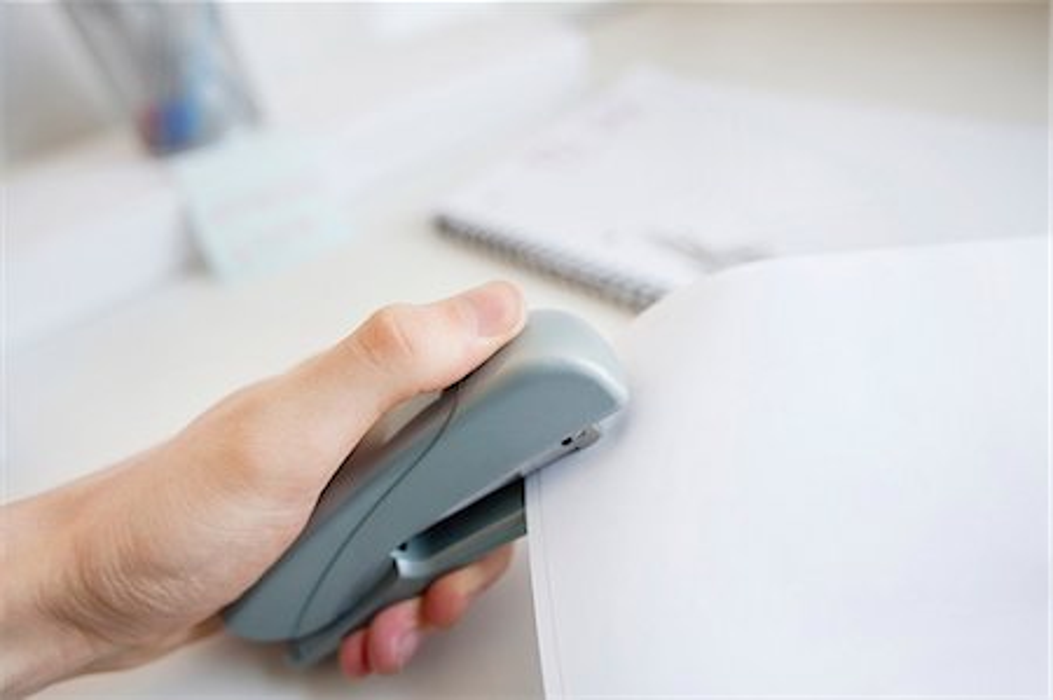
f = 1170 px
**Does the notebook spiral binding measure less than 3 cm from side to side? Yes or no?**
yes

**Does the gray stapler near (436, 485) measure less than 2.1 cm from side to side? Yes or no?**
no

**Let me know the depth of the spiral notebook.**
roughly 50.2 cm

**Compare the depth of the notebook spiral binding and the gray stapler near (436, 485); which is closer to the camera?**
the gray stapler

